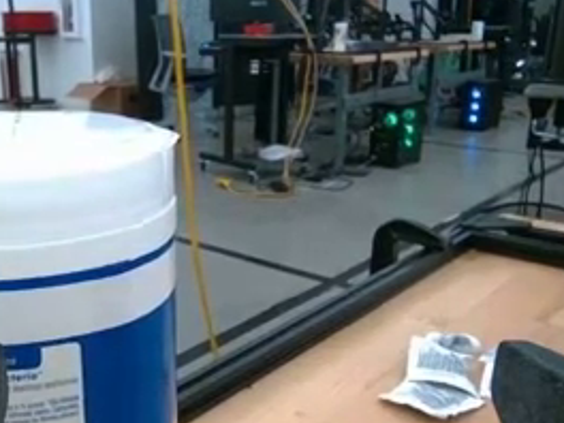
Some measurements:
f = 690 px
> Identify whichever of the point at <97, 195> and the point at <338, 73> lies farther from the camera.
The point at <338, 73>
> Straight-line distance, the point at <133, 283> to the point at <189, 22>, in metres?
4.41 meters
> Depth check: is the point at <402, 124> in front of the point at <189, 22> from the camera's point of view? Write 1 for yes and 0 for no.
0
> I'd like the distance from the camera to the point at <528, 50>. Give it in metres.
5.74 meters
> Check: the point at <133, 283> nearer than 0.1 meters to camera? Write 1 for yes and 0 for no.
0
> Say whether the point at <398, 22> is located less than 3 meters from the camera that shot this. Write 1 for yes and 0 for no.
0
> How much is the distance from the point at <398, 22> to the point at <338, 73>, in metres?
0.89 meters
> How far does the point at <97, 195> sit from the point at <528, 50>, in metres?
6.01 meters
